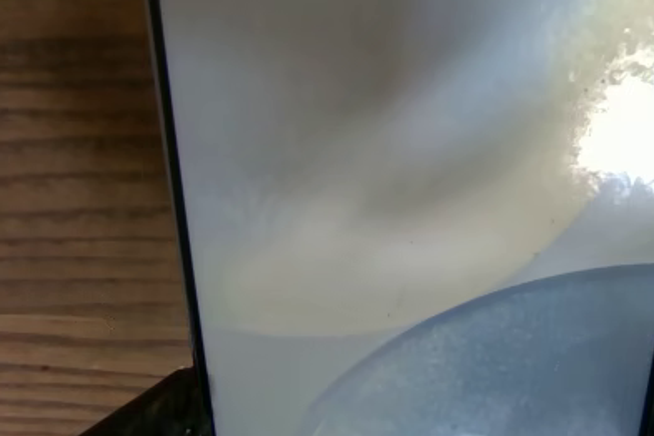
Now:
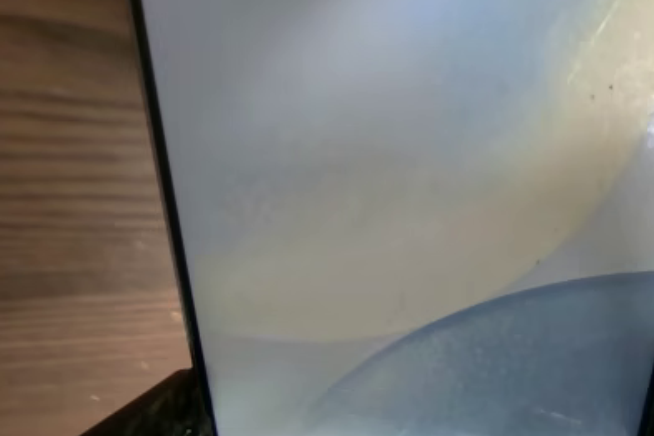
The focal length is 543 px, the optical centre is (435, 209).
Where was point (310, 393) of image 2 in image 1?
moved
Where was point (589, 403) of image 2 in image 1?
moved
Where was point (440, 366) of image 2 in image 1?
moved
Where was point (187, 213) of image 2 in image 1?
moved
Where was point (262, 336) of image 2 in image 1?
moved
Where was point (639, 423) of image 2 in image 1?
on the gripper
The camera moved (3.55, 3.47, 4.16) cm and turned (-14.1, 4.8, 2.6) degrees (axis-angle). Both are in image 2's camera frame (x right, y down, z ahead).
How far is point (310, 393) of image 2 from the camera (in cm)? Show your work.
Match in image 1: it moved, so can't triangulate
Estimated depth ≈ 8.2 cm
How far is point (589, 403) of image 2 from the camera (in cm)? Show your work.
Match in image 1: it moved, so can't triangulate
Estimated depth ≈ 8.2 cm
